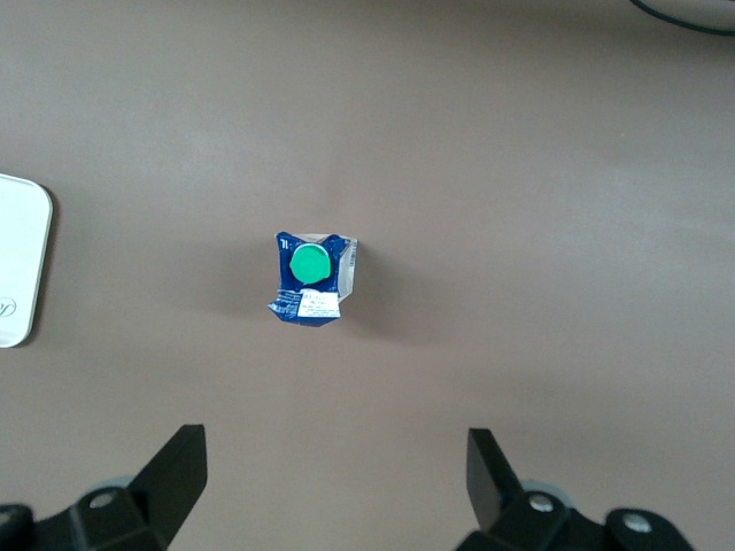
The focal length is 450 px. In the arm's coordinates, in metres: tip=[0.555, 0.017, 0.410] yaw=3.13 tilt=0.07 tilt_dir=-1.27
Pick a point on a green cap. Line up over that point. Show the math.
Green cap: at (310, 264)
Going straight down, the gripper lands at: (366, 306)
Gap right in the picture ≈ -0.041 m
Gap up in the picture ≈ 0.061 m
Picture right, in the arm's axes = (cos(yaw), sin(yaw)) = (cos(3.13), sin(3.13)) = (-1.000, 0.012)
Picture up, in the arm's axes = (-sin(yaw), cos(yaw)) = (-0.012, -1.000)
Move = gap right × picture right + gap up × picture up = -0.041 × (-1.000, 0.012) + 0.061 × (-0.012, -1.000) = (0.040, -0.061) m
Target = tip + move = (0.555, 0.017) + (0.040, -0.061) = (0.595, -0.044) m
Length of the move = √(0.040² + (-0.061)²) = 0.073 m
Lined up before the move (within 0.02 m)? 0.073 ≥ 0.02, so no
